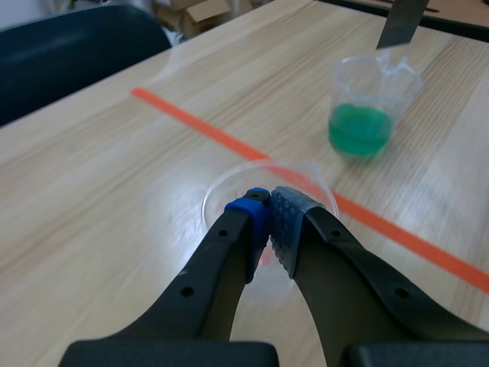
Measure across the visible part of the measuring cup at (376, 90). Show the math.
Real span ≈ 12.2 cm
Edge pixels: (370, 155), (381, 53)
Span in pixels = sqrt((381 - 370)^2 + (155 - 53)^2) = 103 px
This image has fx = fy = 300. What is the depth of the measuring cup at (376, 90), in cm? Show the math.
Depth = focal length * real span / span in pixels = 300 * 12.2 / 103 = 35.5 cm
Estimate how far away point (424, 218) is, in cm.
30.8
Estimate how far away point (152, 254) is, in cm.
28.3
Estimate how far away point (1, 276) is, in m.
0.267
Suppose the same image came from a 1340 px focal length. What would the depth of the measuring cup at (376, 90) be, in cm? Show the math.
Depth = focal length * real span / span in pixels = 1340 * 12.2 / 103 = 158.7 cm
